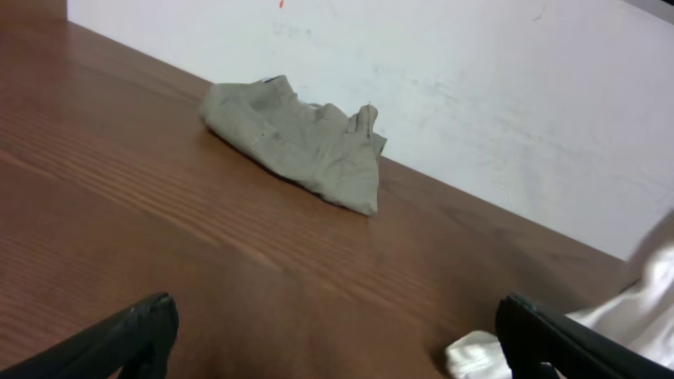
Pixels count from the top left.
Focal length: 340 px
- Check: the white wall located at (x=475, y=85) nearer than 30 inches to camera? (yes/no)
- Yes.
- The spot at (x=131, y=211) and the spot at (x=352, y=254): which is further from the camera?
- The spot at (x=352, y=254).
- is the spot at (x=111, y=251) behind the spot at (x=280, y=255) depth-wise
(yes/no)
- No.
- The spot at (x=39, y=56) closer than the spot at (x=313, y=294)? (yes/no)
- No.
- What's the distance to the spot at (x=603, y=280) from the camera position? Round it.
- 22 inches.
